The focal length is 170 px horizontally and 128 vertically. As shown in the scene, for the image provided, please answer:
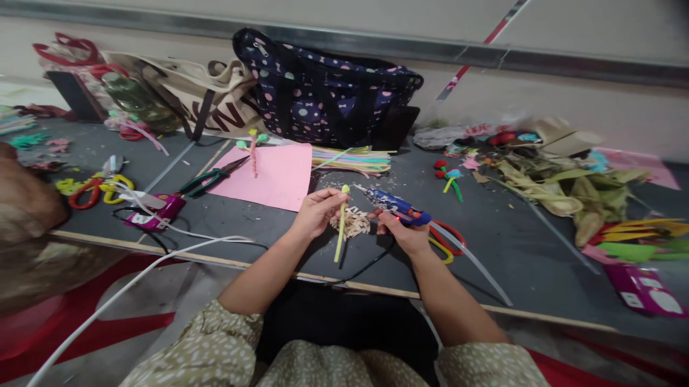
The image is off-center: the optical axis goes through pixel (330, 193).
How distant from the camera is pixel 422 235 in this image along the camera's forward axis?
261 millimetres

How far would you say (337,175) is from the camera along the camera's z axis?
18.24 inches

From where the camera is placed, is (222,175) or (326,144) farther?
(326,144)

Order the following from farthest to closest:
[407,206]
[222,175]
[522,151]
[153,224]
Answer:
[522,151]
[222,175]
[153,224]
[407,206]

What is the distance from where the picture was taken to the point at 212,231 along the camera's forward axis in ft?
1.20

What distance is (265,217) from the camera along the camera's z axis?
15.26 inches

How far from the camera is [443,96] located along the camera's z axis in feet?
1.56

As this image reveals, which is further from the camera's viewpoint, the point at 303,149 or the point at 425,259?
the point at 303,149

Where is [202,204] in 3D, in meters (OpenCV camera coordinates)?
(-0.304, 0.035, 0.403)

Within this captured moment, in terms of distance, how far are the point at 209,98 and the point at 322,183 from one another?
0.41 meters

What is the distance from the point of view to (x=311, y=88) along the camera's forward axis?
0.38m

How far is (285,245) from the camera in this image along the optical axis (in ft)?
0.92

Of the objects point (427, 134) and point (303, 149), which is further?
point (427, 134)

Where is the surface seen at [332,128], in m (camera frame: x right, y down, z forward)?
(0.004, -0.215, 0.423)

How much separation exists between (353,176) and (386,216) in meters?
0.24

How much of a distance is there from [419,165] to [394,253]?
1.114ft

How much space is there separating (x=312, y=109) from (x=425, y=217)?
0.39m

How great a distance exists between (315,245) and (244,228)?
0.16 meters

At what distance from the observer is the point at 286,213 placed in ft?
1.31

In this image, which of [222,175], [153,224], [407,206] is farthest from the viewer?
[222,175]

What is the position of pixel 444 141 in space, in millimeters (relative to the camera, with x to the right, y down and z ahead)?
(333, -202, 499)

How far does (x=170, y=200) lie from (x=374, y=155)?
0.51 m

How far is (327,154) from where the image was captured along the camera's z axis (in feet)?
1.50
